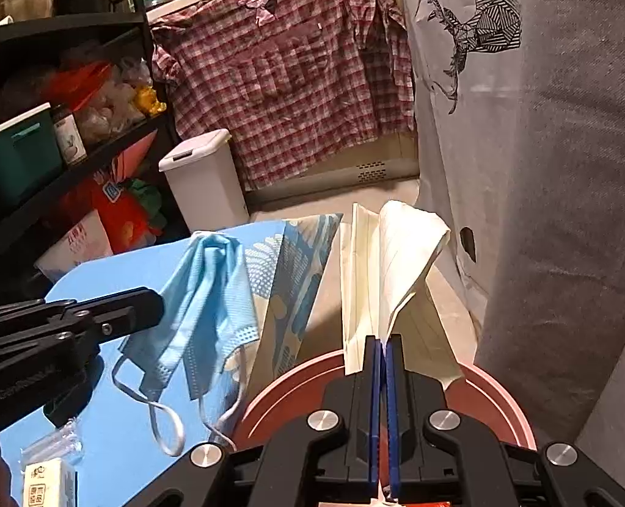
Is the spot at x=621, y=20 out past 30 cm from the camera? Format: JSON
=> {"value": false}
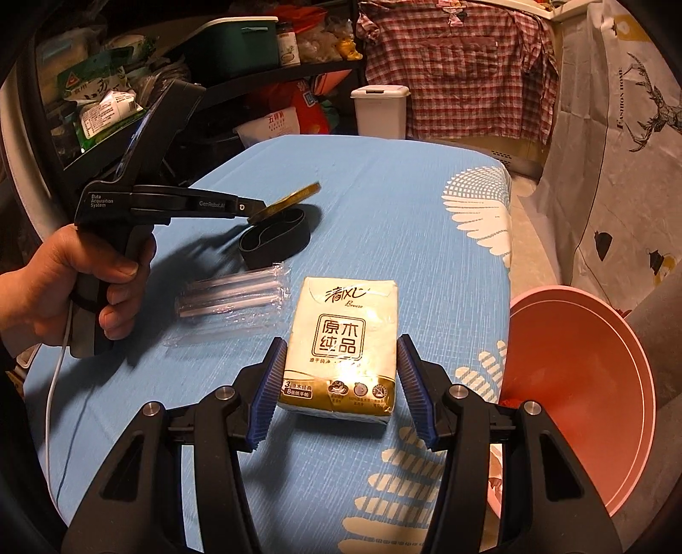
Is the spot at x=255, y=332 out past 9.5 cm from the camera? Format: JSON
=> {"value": true}
